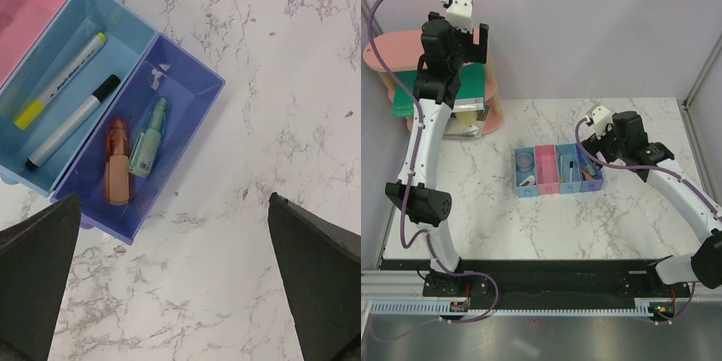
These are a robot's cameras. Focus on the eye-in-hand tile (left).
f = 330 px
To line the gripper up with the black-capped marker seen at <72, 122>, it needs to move 9.9 cm to the left.
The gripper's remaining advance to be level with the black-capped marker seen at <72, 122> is 15.6 cm.
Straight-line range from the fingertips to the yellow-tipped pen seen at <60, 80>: 22.4 cm.
